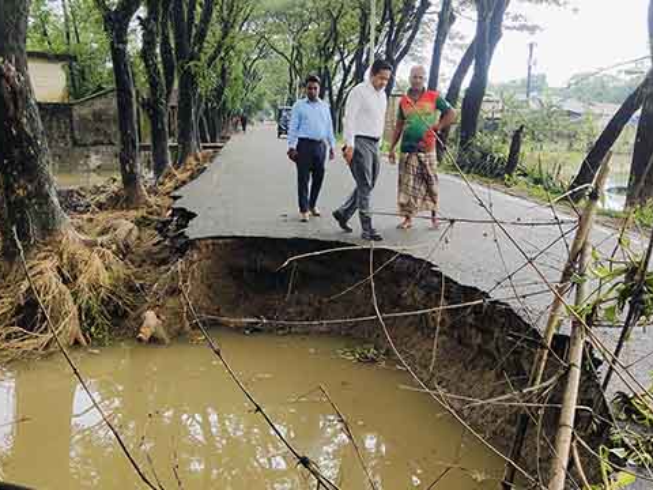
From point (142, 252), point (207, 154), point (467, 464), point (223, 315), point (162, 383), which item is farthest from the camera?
point (207, 154)

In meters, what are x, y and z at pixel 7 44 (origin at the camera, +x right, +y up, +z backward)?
(-3.21, 2.02, -5.61)

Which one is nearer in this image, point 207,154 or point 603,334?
point 603,334

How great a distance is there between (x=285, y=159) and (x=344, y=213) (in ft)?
31.4

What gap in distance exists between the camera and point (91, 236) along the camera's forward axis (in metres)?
7.57

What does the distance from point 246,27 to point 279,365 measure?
2463 cm

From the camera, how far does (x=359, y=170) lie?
234 inches

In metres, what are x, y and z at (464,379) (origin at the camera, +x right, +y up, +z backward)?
(1.09, -1.07, -4.69)

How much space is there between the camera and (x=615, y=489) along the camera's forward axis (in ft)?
6.58

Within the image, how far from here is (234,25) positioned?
1760 centimetres

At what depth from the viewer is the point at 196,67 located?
13870 millimetres

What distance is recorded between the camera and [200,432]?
14.4ft

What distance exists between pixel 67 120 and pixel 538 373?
70.2 ft

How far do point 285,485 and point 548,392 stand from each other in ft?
7.98

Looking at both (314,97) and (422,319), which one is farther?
(314,97)

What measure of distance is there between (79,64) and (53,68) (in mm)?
1086

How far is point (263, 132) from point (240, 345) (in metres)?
29.1

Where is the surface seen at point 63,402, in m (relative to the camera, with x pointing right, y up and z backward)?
(-2.28, -1.36, -4.86)

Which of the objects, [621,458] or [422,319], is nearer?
[621,458]

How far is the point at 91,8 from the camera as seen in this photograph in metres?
10.4

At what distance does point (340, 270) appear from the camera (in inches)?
247

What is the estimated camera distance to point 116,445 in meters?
4.13

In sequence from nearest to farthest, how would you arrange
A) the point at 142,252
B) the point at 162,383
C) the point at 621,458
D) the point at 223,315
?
the point at 621,458 → the point at 162,383 → the point at 223,315 → the point at 142,252
